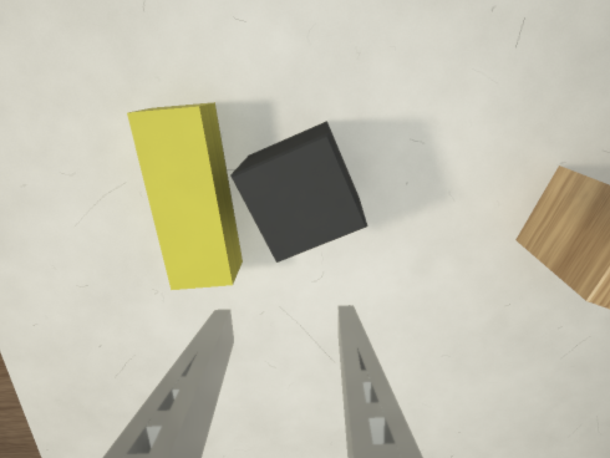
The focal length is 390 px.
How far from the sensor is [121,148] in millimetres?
250

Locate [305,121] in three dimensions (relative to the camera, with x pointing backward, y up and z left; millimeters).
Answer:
(-238, 67, -1)

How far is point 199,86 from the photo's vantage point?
233mm

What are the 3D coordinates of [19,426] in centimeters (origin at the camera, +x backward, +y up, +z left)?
(-133.6, -63.1, 91.4)

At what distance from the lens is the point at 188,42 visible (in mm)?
224

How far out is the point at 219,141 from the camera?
240mm

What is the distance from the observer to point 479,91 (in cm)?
22.6

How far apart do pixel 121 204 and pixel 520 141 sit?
0.263 metres

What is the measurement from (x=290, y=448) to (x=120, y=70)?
318 millimetres

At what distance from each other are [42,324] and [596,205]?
1.231ft

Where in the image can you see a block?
(300, 193)

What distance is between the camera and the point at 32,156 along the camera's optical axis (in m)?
0.254

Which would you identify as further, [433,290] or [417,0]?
[433,290]

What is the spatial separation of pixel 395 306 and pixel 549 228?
0.380ft

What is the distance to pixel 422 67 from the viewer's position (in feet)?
0.730

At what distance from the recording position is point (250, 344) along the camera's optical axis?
0.303 metres
